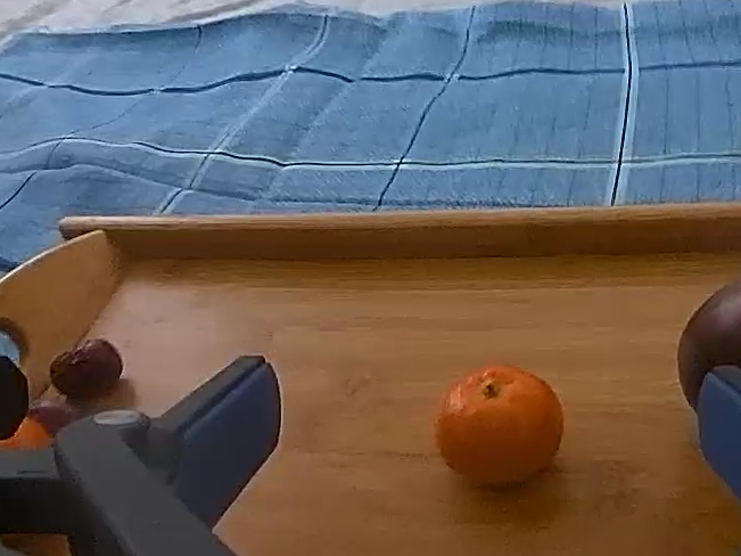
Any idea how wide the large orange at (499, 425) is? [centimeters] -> Around 3.6 cm
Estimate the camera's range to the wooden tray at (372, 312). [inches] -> Around 12.6 in
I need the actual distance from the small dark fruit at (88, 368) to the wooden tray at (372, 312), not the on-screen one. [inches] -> Around 4.4 in
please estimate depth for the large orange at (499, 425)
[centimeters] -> Around 23.0 cm
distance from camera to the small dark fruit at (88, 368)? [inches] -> Around 11.1 in
